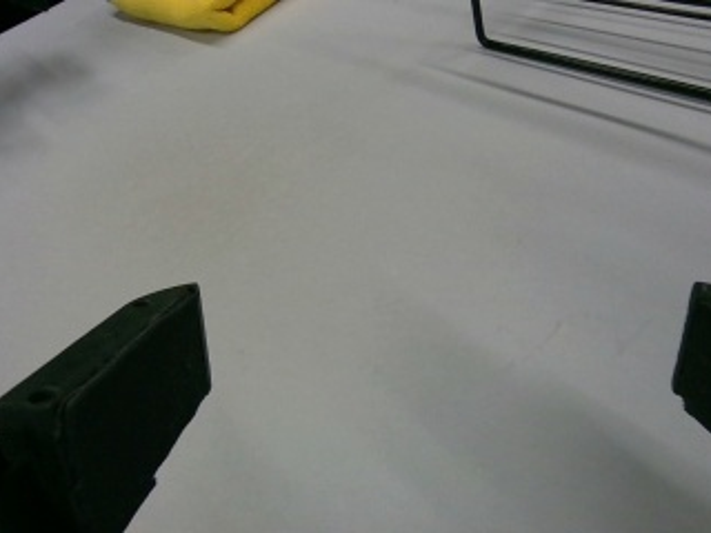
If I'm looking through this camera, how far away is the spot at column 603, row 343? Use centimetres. Close to 13.6 centimetres.
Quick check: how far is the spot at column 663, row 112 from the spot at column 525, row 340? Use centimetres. Looks like 11.8 centimetres.
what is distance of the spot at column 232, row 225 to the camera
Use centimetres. I'd say 22.1 centimetres.
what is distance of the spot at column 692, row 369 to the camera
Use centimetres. That's 8.1 centimetres.
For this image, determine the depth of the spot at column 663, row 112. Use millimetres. It's roughly 184 millimetres from the lens.
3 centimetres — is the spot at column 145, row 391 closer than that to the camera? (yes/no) no
